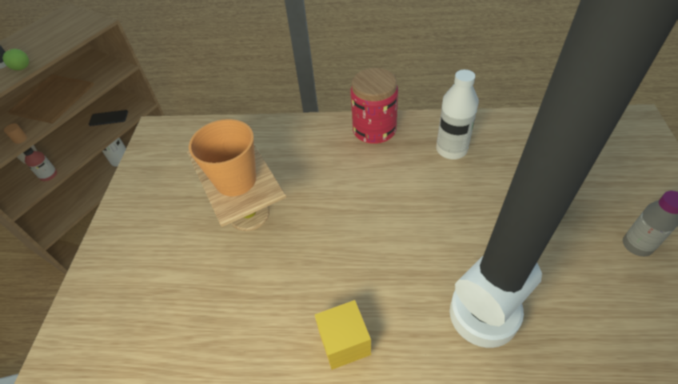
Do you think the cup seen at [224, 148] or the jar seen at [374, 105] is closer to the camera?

cup

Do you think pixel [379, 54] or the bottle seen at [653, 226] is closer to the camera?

bottle seen at [653, 226]

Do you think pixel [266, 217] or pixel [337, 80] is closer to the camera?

pixel [266, 217]

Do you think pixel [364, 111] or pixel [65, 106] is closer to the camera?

pixel [364, 111]

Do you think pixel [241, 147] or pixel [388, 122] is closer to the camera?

pixel [241, 147]

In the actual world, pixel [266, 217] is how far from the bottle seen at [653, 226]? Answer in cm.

56.8

